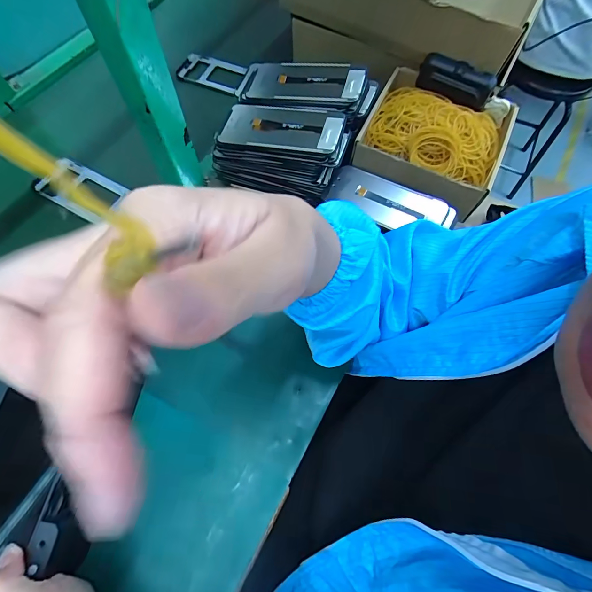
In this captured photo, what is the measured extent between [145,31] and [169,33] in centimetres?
77.8

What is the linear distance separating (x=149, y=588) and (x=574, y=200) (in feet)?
1.62

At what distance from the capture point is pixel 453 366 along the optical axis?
26.7 cm

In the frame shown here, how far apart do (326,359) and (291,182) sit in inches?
10.38

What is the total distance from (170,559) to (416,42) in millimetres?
723

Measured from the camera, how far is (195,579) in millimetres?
320

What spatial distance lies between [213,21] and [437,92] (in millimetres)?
770

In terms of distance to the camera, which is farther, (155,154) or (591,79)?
(591,79)

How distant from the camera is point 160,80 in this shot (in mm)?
335

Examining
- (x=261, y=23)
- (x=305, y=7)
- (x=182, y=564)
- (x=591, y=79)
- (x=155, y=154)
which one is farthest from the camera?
(x=591, y=79)

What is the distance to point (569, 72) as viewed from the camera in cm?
112.2

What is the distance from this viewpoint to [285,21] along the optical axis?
0.64 meters

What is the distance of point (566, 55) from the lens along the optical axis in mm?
1055

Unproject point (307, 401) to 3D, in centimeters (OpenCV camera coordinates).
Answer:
(1.5, 12.8, 40.2)

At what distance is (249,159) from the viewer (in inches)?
17.78

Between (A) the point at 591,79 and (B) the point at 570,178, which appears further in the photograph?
(B) the point at 570,178

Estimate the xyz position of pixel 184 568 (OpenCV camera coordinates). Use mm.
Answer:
(-109, 266, 322)

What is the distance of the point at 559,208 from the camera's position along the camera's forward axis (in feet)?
0.83

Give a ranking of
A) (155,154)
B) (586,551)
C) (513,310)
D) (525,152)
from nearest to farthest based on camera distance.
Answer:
(586,551), (513,310), (155,154), (525,152)

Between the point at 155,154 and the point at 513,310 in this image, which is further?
the point at 155,154

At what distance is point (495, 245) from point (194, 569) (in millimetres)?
412

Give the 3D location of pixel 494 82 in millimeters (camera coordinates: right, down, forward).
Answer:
(285, -306, 473)

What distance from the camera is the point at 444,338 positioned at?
0.27 m
